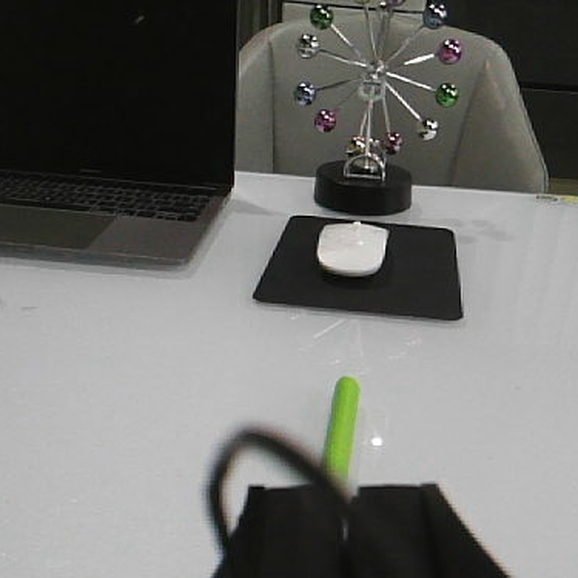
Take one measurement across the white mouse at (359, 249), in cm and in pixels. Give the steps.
Actual size ≈ 5.8 cm
Opposite edges: (317, 243), (385, 253)
Size in pixels = √((385 - 317)² + (253 - 243)²) = 69 px
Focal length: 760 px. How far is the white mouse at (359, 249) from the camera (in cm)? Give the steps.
Distance = focal length × actual size / size in pixels = 760 × 5.8 / 69 = 63.9 cm
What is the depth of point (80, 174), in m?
0.804
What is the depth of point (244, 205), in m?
0.782
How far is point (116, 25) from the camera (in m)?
0.758
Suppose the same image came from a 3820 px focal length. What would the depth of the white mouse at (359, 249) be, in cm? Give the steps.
Distance = focal length × actual size / size in pixels = 3820 × 5.8 / 69 = 321.1 cm
